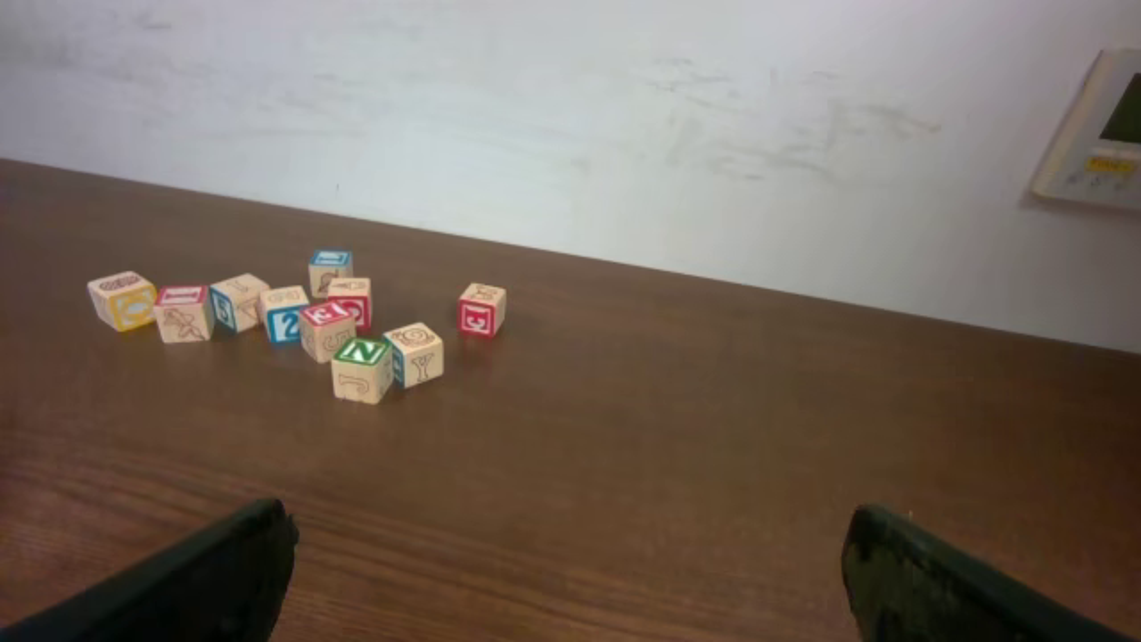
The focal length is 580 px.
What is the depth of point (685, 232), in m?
0.609
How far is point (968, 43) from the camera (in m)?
0.492
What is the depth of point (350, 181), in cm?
63.6
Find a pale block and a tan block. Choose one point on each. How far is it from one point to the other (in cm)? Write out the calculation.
Pale block: at (418, 346), depth ≈ 39.1 cm
Tan block: at (362, 359), depth ≈ 37.2 cm
Offset across the image ≈ 3.2 cm
Depth offset = 39.1 − 37.2 = 1.9 cm
Straight-line distance = √(offset across the image² + depth offset²) = √(3.2² + 1.9²) = 3.7 cm
